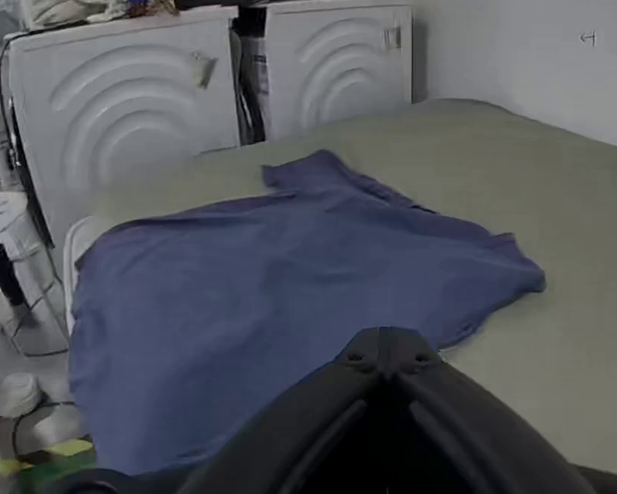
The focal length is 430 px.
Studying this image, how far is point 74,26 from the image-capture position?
2.679 ft

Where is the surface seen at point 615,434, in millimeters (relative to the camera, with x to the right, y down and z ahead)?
(260, 190, 303)

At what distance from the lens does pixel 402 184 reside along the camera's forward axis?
769 millimetres

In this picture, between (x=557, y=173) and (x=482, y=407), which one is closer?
(x=482, y=407)

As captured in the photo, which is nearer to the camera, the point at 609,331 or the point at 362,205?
the point at 609,331

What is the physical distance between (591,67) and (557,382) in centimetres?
96.4

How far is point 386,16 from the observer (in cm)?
119.4

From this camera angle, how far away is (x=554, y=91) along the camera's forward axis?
1.031m

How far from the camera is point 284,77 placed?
1108 mm

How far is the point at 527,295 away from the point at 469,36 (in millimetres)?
1085

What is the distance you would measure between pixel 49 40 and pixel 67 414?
2.968 feet

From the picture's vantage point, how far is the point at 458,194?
717 millimetres

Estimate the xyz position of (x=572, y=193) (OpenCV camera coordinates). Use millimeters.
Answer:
(487, -81, 686)

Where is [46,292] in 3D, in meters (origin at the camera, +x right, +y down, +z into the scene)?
(-0.938, 0.208, 1.385)

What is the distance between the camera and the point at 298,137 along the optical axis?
1.026 metres

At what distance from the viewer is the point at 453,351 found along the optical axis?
1.426 feet

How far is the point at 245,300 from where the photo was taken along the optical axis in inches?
20.86

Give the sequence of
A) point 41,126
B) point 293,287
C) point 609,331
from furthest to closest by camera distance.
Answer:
point 41,126 → point 293,287 → point 609,331

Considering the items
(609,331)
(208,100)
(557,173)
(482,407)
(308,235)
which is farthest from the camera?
(208,100)

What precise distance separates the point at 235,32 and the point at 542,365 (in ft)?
3.479

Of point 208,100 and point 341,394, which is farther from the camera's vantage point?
point 208,100

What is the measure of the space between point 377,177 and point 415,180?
0.074m

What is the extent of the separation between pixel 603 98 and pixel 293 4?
2.955 feet
